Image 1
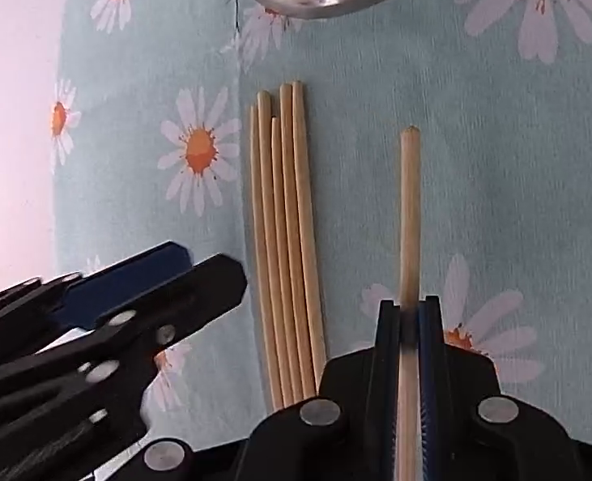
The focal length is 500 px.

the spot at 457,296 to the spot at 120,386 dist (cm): 10.1
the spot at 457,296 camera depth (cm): 14.8
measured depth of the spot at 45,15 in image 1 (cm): 125.0
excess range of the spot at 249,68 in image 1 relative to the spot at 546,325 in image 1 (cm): 6.0
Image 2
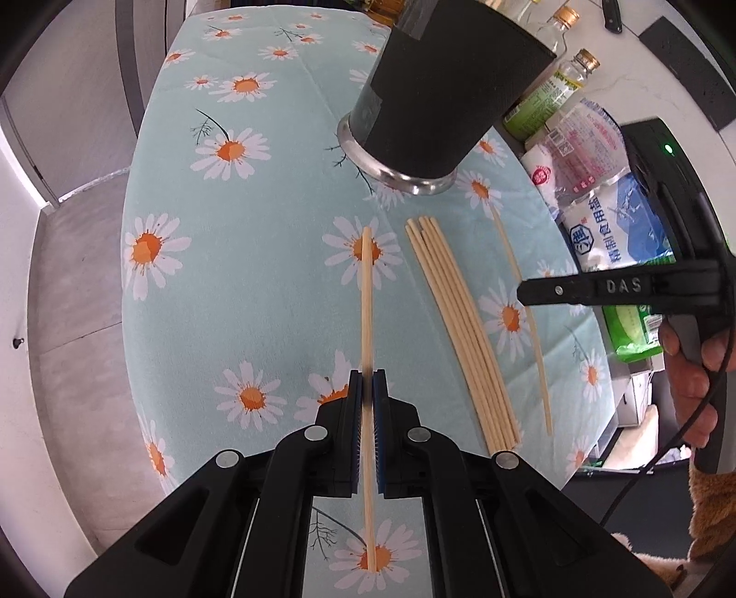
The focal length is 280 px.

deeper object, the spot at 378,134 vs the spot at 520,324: spot at 520,324
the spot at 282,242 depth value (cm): 17.0
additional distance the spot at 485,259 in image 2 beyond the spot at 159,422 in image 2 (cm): 11.1
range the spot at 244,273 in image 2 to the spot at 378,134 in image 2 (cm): 13.9
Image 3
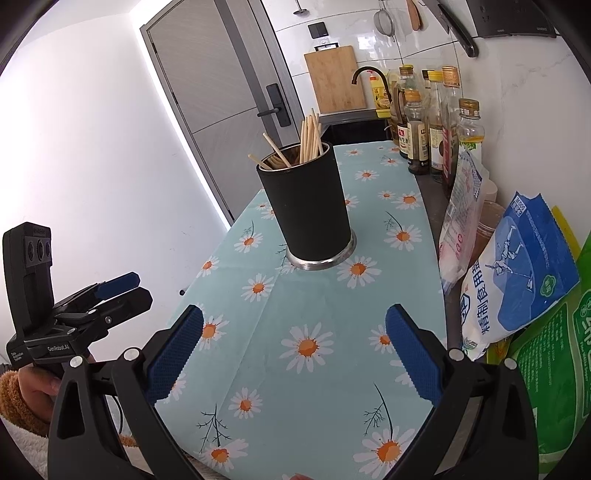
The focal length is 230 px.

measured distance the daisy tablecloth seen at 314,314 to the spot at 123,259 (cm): 135.6
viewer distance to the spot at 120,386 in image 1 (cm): 10.8
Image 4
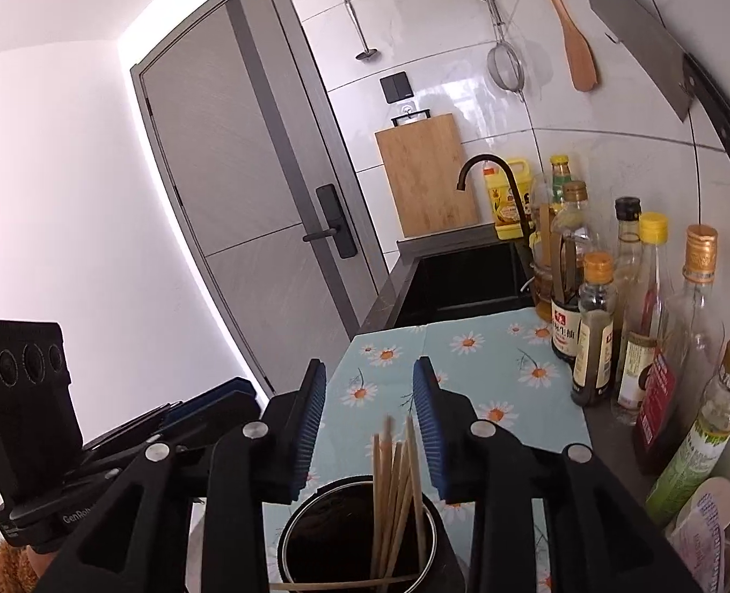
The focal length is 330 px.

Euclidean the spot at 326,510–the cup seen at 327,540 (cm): 2.7
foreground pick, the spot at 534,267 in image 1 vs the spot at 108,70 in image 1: spot at 534,267 in image 1
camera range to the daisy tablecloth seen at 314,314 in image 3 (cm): 28.4
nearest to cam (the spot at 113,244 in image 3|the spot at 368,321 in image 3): spot at 368,321 in image 3
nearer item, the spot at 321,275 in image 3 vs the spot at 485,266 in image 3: spot at 485,266 in image 3
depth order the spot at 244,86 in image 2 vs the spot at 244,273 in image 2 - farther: spot at 244,86 in image 2
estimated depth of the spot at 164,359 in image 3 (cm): 6.9
